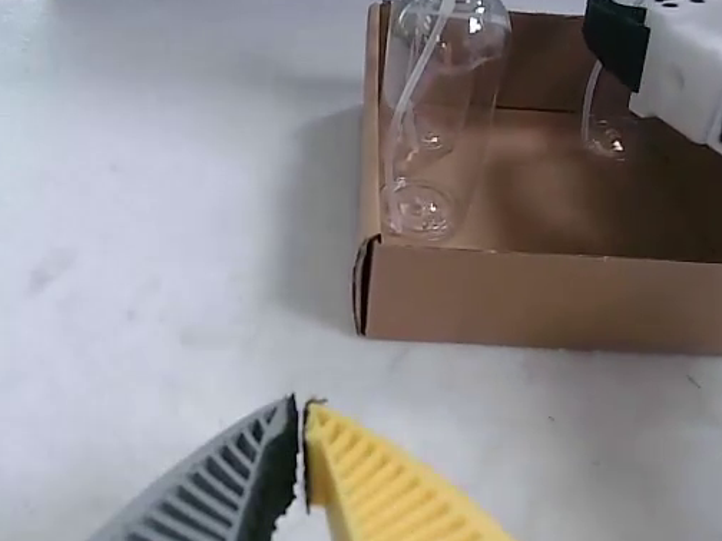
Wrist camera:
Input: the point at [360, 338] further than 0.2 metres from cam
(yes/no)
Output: yes
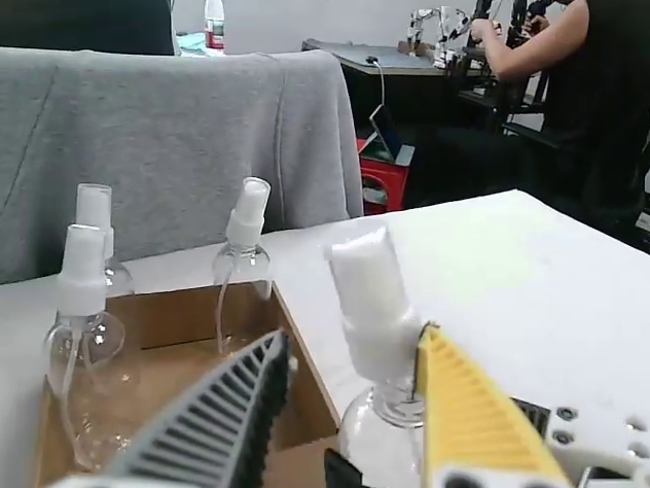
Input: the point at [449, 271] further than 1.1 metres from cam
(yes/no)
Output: no
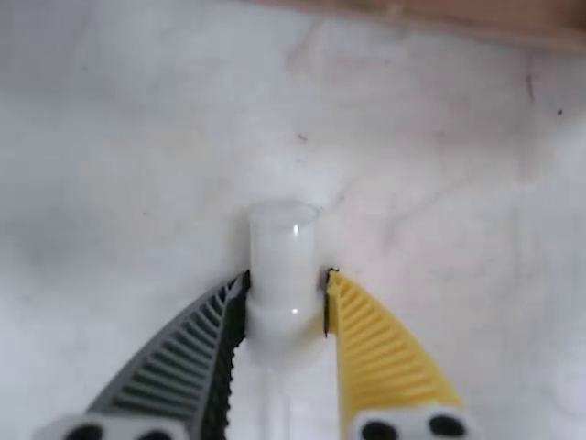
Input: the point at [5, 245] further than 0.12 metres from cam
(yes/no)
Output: yes
